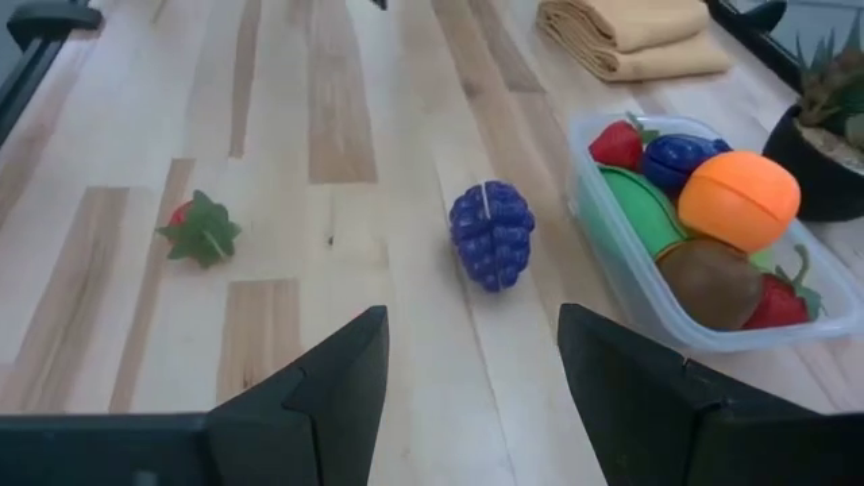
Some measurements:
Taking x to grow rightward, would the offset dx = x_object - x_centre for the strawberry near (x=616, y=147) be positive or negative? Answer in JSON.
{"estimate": "positive"}
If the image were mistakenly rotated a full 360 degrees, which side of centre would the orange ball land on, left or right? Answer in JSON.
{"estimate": "right"}
